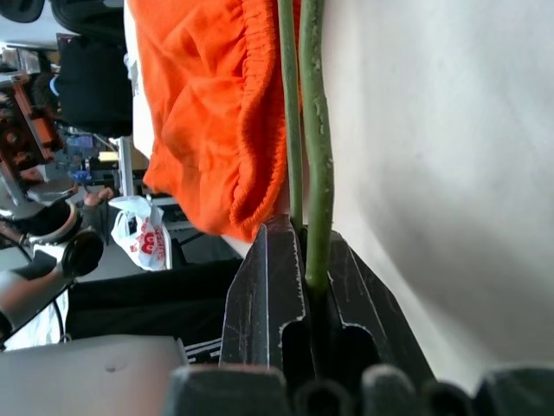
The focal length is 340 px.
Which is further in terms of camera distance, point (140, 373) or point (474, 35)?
point (140, 373)

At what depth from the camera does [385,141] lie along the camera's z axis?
4.59 inches

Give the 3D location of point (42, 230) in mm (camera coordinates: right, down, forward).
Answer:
(-268, 26, 395)

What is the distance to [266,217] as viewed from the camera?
17.1 centimetres

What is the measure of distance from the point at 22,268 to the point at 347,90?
1.371 feet

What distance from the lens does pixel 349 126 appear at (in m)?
0.133

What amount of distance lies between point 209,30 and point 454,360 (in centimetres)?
17.5

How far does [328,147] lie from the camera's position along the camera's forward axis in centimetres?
6.1

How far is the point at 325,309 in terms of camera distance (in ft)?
0.205

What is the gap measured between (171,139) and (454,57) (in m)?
0.202

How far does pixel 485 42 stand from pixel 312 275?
73 millimetres

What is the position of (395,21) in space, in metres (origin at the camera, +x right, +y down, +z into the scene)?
(0.039, -0.059, 0.108)

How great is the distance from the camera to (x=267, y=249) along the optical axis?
7.0 centimetres

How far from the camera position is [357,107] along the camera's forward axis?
0.418ft

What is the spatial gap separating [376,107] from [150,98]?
245 mm

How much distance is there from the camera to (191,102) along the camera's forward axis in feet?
0.714

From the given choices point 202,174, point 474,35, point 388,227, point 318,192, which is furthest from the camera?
point 202,174

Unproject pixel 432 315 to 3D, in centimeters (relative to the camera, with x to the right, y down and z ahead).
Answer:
(5.0, 3.4, 10.6)

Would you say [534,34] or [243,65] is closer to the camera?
[534,34]

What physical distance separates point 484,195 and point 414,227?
0.025 metres

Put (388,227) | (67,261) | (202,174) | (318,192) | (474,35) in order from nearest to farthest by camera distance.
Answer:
(318,192) → (474,35) → (388,227) → (202,174) → (67,261)

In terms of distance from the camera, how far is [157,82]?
0.905 feet

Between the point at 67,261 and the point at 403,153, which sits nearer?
the point at 403,153
